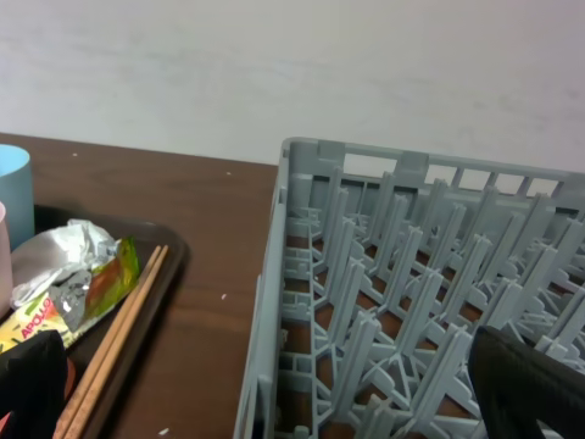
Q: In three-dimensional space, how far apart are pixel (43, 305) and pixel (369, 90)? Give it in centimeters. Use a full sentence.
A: Measured in 3D, the distance from pixel (43, 305) to pixel (369, 90) is 47 cm.
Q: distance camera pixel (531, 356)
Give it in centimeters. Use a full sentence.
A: From where the picture was taken, pixel (531, 356) is about 8 cm away.
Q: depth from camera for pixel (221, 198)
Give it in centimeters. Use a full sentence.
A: The depth of pixel (221, 198) is 50 cm.
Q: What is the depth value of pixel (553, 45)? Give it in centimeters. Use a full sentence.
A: The z-distance from the camera to pixel (553, 45) is 53 cm.
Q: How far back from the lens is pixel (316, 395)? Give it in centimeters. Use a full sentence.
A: The depth of pixel (316, 395) is 26 cm.
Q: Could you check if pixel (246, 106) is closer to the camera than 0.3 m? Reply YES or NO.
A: NO.
